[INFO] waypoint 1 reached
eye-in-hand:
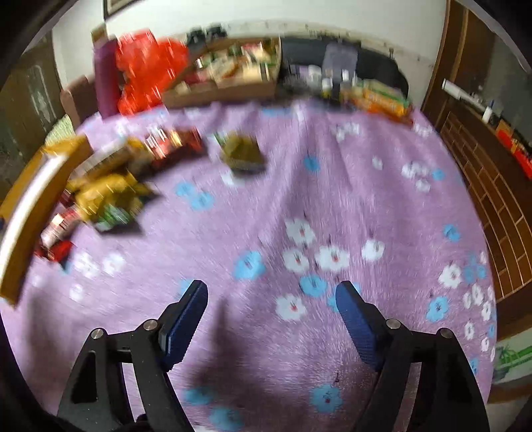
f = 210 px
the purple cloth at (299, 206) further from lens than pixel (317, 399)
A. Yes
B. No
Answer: A
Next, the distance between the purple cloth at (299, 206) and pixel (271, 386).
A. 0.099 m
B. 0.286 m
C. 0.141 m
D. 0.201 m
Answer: C
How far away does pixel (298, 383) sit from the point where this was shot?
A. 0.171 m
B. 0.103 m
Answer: B
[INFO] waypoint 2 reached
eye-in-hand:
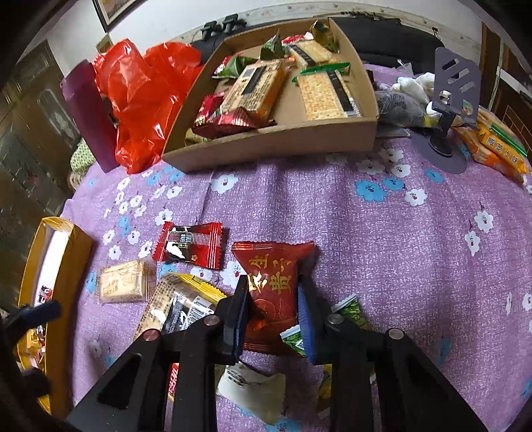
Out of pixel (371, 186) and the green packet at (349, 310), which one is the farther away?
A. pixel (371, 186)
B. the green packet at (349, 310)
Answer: A
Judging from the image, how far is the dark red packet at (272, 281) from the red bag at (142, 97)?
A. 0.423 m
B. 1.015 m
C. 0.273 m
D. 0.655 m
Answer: C
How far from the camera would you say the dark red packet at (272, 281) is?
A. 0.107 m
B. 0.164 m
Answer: A
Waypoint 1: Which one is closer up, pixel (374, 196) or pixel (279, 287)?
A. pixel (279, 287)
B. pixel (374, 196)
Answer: A
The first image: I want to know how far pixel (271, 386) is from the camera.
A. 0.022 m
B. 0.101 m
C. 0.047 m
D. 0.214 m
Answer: B
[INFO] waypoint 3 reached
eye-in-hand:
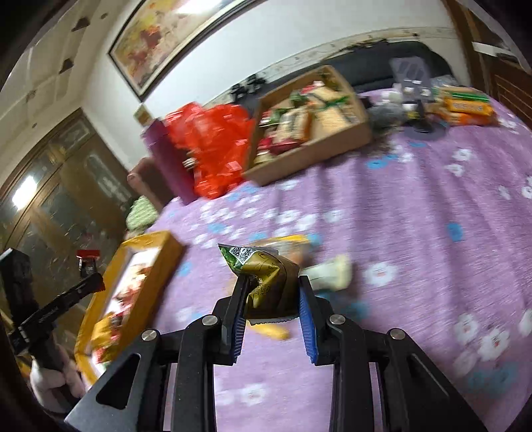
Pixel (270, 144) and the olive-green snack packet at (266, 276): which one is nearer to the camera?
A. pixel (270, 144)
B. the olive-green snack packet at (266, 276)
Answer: B
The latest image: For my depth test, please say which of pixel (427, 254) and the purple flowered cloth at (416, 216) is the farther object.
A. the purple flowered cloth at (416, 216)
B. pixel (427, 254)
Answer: A
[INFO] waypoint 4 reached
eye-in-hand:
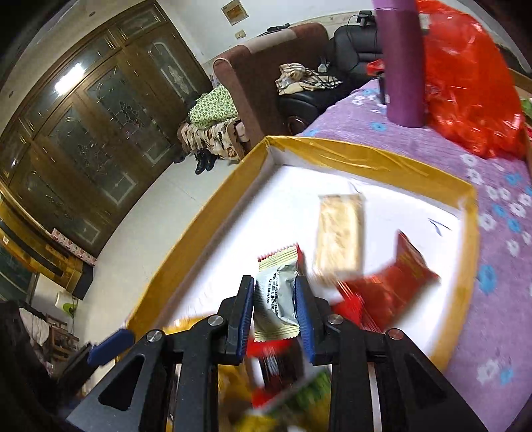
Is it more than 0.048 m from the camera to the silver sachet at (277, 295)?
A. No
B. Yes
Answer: B
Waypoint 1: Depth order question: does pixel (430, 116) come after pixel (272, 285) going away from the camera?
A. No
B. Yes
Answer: B
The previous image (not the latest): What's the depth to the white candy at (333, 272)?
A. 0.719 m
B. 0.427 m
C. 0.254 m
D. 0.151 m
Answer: D
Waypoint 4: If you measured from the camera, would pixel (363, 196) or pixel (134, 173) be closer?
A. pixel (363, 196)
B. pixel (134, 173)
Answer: A
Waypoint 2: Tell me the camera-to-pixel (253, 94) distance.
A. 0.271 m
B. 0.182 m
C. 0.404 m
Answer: B
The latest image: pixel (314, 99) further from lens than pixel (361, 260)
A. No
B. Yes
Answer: B
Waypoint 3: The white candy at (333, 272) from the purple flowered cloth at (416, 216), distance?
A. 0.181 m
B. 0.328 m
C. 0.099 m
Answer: C
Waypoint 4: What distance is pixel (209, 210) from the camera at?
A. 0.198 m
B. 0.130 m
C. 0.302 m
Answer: A
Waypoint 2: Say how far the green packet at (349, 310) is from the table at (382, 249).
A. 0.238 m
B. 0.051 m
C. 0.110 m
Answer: B
